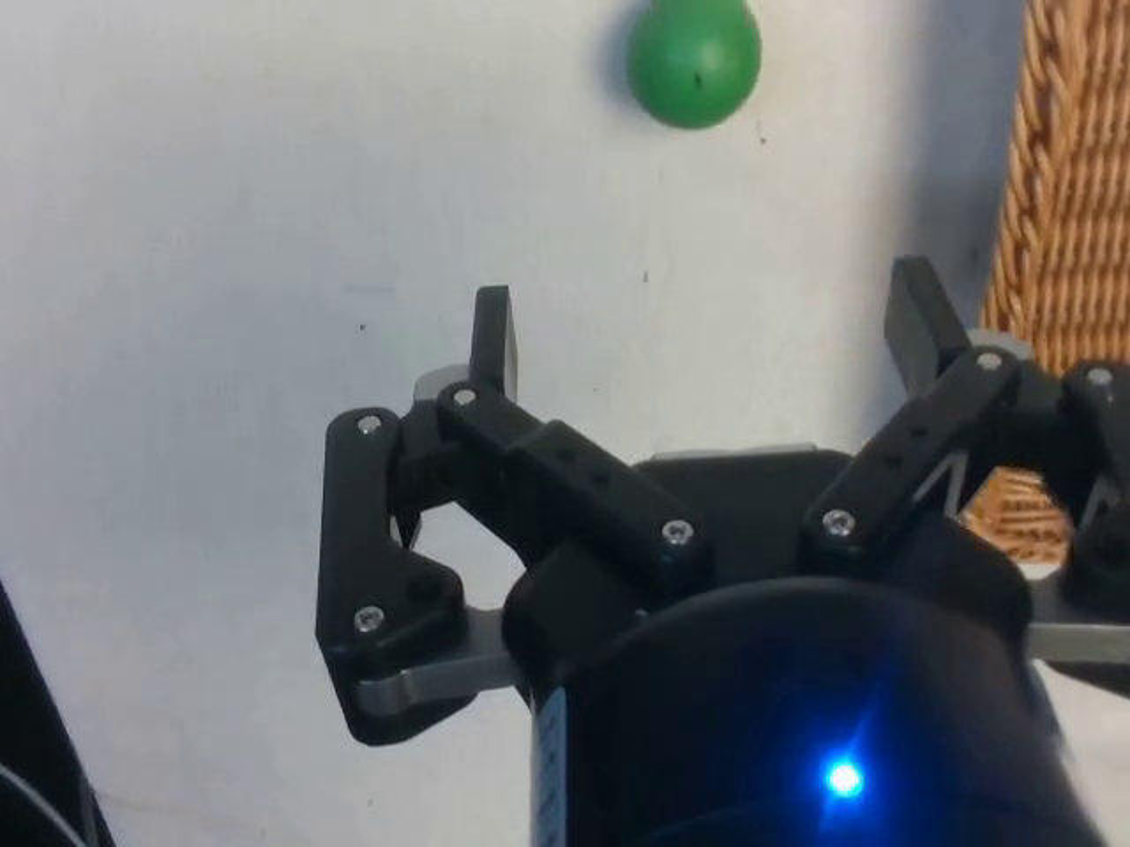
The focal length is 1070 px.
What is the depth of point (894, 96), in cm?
37.7
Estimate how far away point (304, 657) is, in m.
0.552
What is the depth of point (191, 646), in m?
0.545
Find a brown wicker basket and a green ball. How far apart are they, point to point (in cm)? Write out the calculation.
Brown wicker basket: pixel (1062, 265), depth ≈ 40.6 cm
Green ball: pixel (693, 48), depth ≈ 32.6 cm
Offset across the image ≈ 15.7 cm
Depth offset = 40.6 − 32.6 = 8.0 cm
Total distance = √(offset across the image² + depth offset²) = √(15.7² + 8.0²) = 17.6 cm
